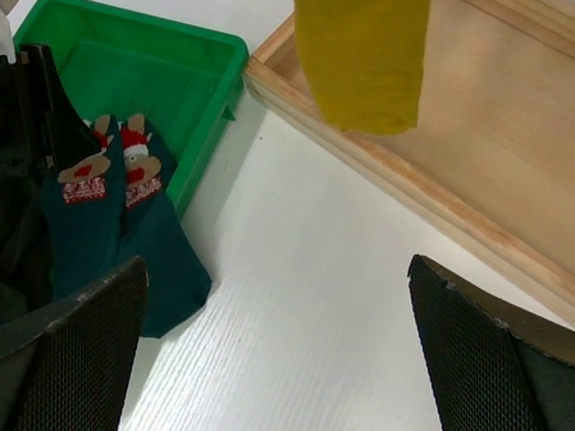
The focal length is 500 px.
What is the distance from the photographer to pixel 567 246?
0.425 meters

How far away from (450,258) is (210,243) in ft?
0.711

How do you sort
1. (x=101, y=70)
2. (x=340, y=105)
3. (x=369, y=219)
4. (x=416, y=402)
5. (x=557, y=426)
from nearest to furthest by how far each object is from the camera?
(x=557, y=426), (x=340, y=105), (x=416, y=402), (x=369, y=219), (x=101, y=70)

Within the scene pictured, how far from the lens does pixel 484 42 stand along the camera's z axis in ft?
1.631

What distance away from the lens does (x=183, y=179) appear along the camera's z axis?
16.86 inches

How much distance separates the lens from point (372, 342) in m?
0.425

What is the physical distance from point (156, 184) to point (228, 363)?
0.590ft

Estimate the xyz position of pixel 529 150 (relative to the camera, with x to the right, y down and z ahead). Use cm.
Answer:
(22.1, -6.0, 45.6)

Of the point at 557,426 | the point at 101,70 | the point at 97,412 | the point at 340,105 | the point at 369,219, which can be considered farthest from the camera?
the point at 101,70

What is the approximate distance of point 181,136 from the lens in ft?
1.665

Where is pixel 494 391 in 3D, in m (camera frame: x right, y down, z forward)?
(0.038, 0.032, 0.092)

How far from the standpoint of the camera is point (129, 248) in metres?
0.417

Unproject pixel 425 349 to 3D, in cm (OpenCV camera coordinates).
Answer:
(3.8, 3.6, 13.7)

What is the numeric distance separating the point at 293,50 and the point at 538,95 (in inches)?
9.39

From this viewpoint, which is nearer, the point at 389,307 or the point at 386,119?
the point at 386,119

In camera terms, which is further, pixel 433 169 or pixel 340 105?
pixel 433 169

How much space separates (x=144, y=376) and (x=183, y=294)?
82mm

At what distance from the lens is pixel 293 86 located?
19.90 inches

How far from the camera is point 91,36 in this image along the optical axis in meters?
0.551

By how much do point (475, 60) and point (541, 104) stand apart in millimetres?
75

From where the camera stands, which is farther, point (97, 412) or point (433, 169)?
point (433, 169)

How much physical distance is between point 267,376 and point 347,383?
2.67 inches

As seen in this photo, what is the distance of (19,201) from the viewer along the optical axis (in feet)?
1.544
